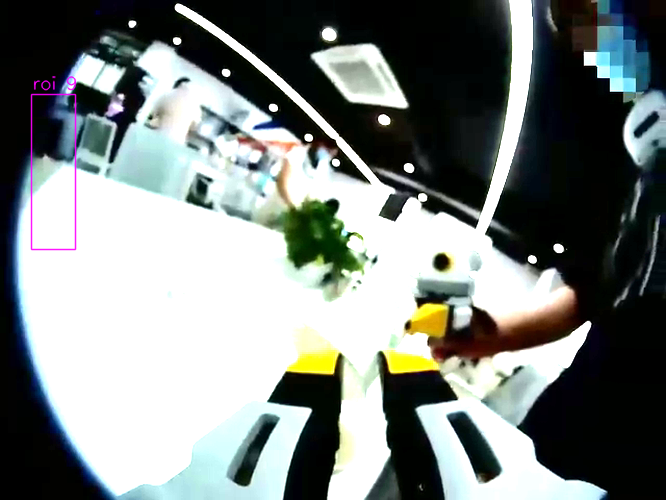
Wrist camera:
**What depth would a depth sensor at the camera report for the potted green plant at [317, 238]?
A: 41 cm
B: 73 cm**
B

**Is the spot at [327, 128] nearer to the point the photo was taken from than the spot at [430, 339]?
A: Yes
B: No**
B

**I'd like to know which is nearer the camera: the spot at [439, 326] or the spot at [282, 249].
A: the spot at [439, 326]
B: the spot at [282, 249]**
A

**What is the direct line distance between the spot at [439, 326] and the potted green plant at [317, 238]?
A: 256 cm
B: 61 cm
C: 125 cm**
B

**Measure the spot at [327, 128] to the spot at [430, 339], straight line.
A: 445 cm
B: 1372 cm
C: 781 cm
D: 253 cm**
A

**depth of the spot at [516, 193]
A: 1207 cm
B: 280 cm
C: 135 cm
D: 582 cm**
B

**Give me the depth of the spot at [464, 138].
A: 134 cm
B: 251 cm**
B

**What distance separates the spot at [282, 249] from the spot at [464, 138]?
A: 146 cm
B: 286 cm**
B

